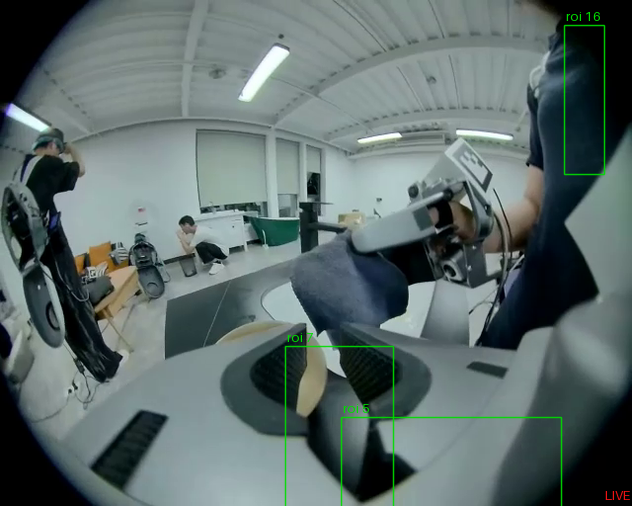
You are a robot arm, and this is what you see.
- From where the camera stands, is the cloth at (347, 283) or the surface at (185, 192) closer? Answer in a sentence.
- The cloth at (347, 283) is closest.
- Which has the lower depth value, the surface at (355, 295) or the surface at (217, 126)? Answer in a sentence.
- The nearer one is the surface at (355, 295).
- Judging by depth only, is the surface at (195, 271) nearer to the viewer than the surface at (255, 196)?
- yes
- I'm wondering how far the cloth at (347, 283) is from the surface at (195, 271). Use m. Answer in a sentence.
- I'd say 2.58 metres.
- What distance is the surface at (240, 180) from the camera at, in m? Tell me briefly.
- Looks like 2.96 metres.
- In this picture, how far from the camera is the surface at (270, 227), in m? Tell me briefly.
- Looks like 2.90 metres.
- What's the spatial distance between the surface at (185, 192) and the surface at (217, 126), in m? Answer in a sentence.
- That's roughly 1.52 metres.
